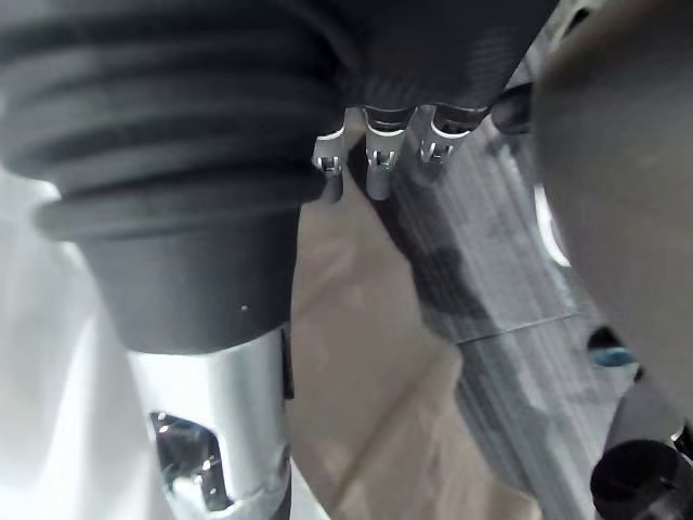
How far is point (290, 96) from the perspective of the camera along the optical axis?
5.2 centimetres

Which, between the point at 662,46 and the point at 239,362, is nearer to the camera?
the point at 239,362

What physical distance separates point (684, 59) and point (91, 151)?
13.7 centimetres

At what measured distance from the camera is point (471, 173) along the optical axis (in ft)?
1.892

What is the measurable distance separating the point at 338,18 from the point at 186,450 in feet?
0.259

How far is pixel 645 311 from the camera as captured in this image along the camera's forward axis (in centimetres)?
10.6

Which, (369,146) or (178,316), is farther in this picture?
(369,146)

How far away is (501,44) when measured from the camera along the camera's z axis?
0.069 metres

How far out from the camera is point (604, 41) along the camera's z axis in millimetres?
100

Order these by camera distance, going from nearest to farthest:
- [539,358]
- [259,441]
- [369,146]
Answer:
[259,441] → [369,146] → [539,358]

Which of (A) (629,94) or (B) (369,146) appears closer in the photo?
(A) (629,94)

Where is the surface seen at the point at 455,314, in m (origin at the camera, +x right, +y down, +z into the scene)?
(0.244, 0.089, 0.686)

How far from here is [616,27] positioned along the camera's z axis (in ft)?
0.319

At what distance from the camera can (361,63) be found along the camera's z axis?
65mm

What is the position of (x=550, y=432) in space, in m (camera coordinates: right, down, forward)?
(0.459, 0.348, 0.711)

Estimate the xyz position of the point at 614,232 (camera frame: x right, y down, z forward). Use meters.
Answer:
(0.089, -0.013, 0.106)

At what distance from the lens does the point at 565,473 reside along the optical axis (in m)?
0.739

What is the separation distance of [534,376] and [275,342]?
0.765m

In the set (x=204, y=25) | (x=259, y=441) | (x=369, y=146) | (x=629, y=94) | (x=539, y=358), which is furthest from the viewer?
(x=539, y=358)

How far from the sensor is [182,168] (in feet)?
0.159

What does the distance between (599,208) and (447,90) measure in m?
0.069

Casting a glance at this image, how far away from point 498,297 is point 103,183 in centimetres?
68.9
